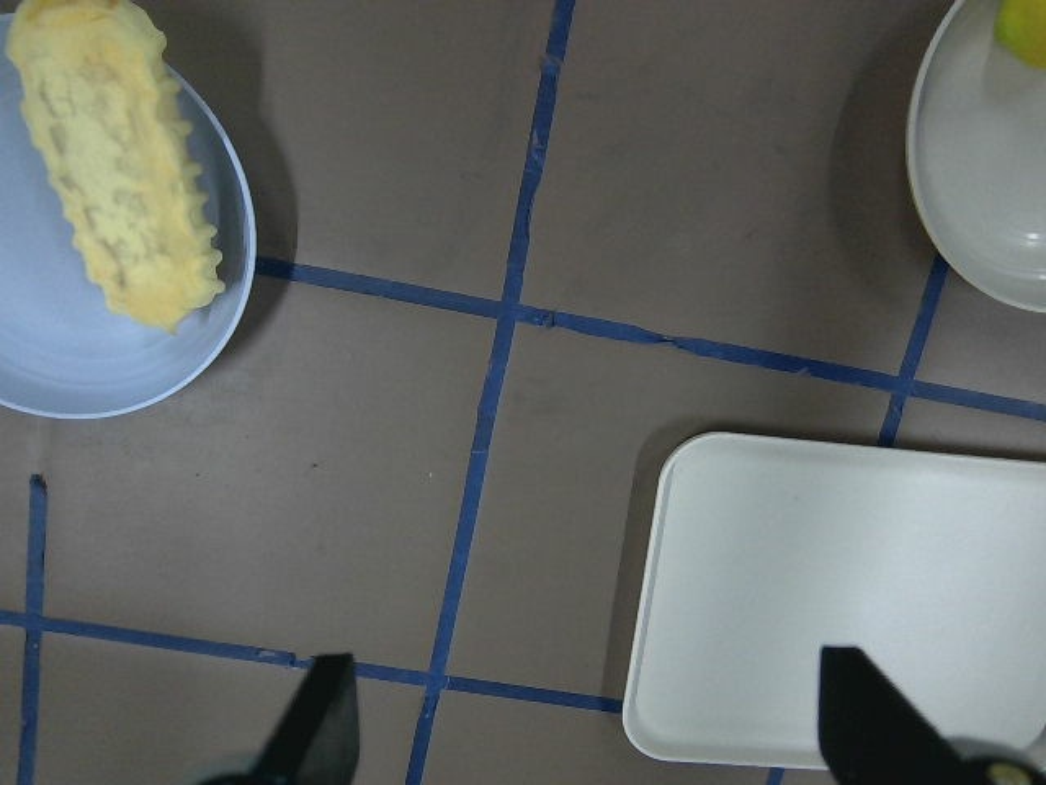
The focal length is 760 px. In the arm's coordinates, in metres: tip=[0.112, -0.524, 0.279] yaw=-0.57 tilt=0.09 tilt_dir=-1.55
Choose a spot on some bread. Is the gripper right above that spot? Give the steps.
Bread: at (115, 164)
Spot straight below the gripper: (523, 404)
Gap right in the picture ≈ -0.184 m
Gap up in the picture ≈ 0.130 m
Picture right, in the arm's axes = (cos(yaw), sin(yaw)) = (cos(-0.57), sin(-0.57)) = (0.842, -0.540)
Picture up, in the arm's axes = (-sin(yaw), cos(yaw)) = (0.540, 0.842)
Move = gap right * picture right + gap up * picture up = -0.184 * (0.842, -0.540) + 0.130 * (0.540, 0.842) = (-0.085, 0.209) m
New position = tip + move = (0.112, -0.524) + (-0.085, 0.209) = (0.027, -0.315) m
Distance to move = sqrt((-0.085)^2 + 0.209^2) = 0.226 m
Lined up (within 0.02 m)? 0.226 >= 0.02, so no
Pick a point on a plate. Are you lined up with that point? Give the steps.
Plate: at (66, 352)
Spot straight below the gripper: (523, 404)
Gap right in the picture ≈ -0.251 m
Gap up in the picture ≈ 0.039 m
Picture right, in the arm's axes = (cos(yaw), sin(yaw)) = (cos(-0.57), sin(-0.57)) = (0.842, -0.540)
Picture up, in the arm's axes = (-sin(yaw), cos(yaw)) = (0.540, 0.842)
Move = gap right * picture right + gap up * picture up = -0.251 * (0.842, -0.540) + 0.039 * (0.540, 0.842) = (-0.190, 0.168) m
New position = tip + move = (0.112, -0.524) + (-0.190, 0.168) = (-0.078, -0.356) m
Distance to move = sqrt((-0.190)^2 + 0.168^2) = 0.254 m
Lined up (within 0.02 m)? 0.254 >= 0.02, so no
